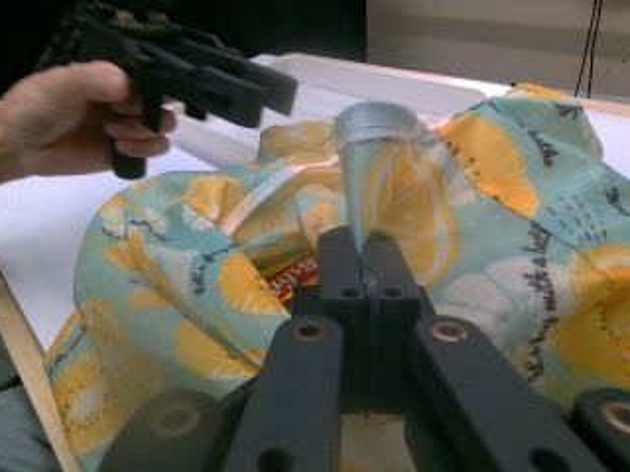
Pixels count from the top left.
> The surface at (146, 343): more than 7 in from the lens or not? Yes or no?
no
> How long would a straight line from the surface at (617, 288) to the surface at (223, 447) be? Give it in inches. Round it. Number only.
4
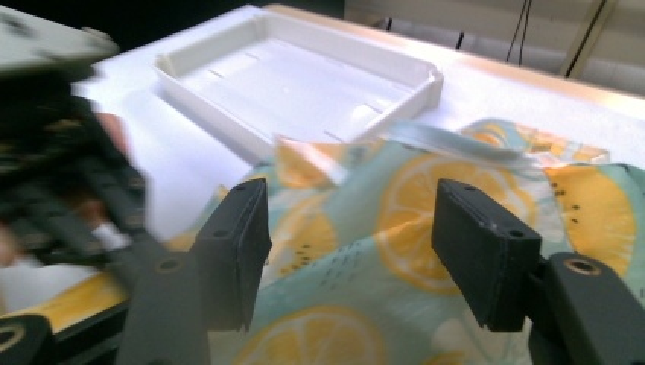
> The surface at (101, 119): more than 5.3 in from the lens or not? Yes or no?
yes
> How long would a straight line from the surface at (273, 88) to the surface at (200, 256) be? Give it in inches. Round it. Number only.
15
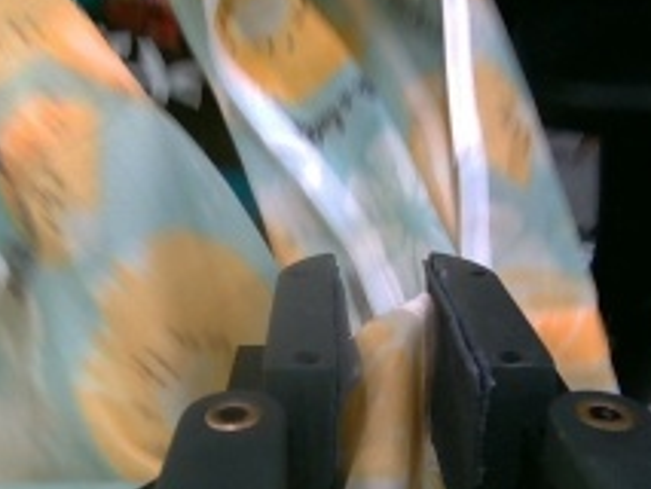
> The surface at (499, 395): more than 6 in from the lens or not? Yes or no?
no
> How long would a straight line from the surface at (612, 414) to the surface at (108, 233) be? Give it in inches. Round it. Number only.
3
